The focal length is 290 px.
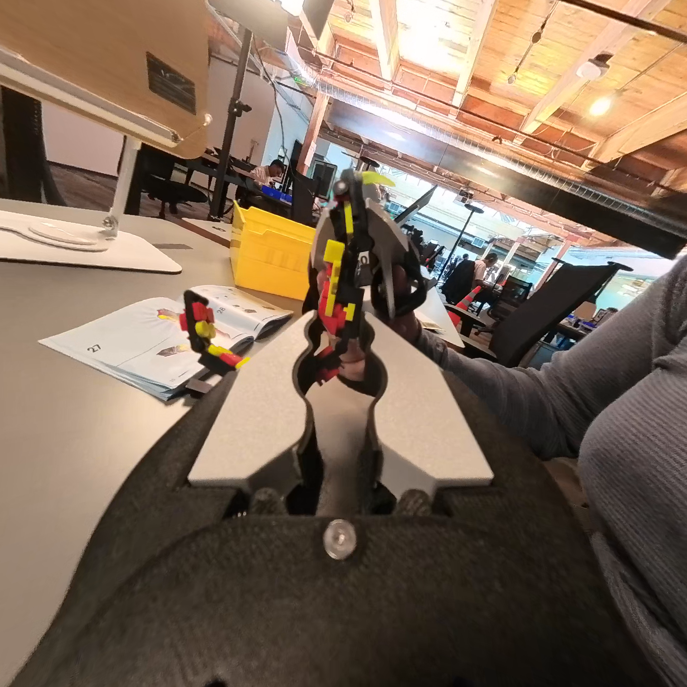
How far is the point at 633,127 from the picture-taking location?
13.102 feet

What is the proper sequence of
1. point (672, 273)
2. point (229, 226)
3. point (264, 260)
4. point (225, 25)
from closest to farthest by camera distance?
point (672, 273), point (264, 260), point (229, 226), point (225, 25)

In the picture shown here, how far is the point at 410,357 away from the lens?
0.333ft

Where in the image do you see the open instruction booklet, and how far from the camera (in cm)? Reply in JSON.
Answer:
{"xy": [141, 334], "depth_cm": 24.7}

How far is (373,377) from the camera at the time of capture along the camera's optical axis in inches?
4.23

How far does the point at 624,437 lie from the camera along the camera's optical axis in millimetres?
202

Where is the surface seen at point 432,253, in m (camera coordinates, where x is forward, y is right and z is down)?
(4.746, 1.464, -1.488)

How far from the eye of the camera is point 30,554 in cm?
11.1

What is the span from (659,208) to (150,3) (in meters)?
7.176

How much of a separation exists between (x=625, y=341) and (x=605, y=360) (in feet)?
0.082

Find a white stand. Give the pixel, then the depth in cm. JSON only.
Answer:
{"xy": [93, 245], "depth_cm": 36.7}

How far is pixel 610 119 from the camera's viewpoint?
4142 millimetres

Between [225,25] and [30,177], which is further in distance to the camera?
[225,25]

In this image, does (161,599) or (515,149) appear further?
(515,149)

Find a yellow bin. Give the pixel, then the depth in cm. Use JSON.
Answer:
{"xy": [267, 256], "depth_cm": 45.2}

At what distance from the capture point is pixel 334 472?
205 mm

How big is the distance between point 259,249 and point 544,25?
15.917 feet

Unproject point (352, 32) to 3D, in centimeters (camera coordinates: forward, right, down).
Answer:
(467.1, 15.4, -503.6)

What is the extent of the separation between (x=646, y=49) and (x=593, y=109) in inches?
42.42

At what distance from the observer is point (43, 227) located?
13.78 inches
